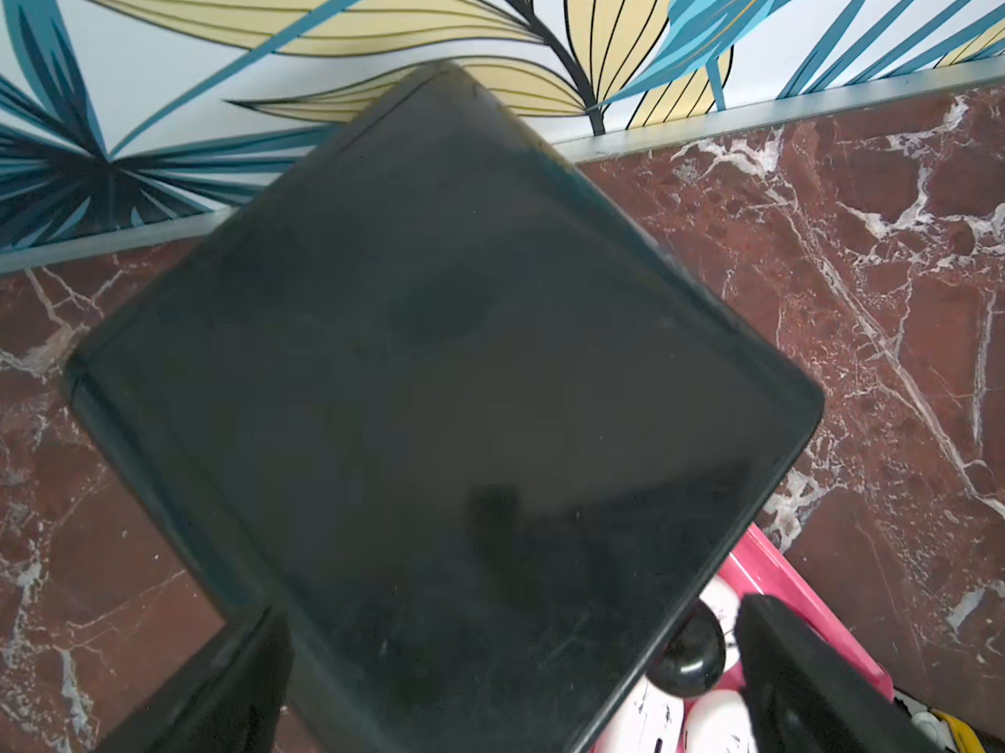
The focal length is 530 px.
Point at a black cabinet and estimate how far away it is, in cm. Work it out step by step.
Position in the image: (452, 381)
Opposite edges: (263, 193), (647, 660)
Size in the image = sqrt((647 - 263)**2 + (660 - 193)**2) = 605 px
Actual size ~ 19.0 cm
Depth = focal length * actual size / size in the image = 530 * 19.0 / 605 = 16.6 cm
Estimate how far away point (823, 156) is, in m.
0.427
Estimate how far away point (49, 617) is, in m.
0.308
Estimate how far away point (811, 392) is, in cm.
17.7
